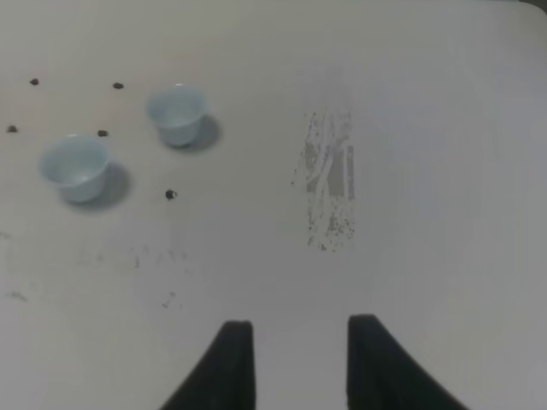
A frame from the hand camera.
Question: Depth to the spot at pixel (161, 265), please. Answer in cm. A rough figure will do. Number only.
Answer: 42

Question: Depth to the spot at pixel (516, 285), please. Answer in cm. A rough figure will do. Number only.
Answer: 42

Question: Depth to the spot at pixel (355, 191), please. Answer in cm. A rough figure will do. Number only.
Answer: 48

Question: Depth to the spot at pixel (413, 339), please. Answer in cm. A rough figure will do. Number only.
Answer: 39

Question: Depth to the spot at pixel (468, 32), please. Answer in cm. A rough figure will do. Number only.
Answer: 64

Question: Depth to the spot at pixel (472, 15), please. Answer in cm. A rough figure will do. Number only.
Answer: 66

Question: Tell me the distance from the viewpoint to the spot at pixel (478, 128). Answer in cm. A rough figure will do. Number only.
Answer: 53

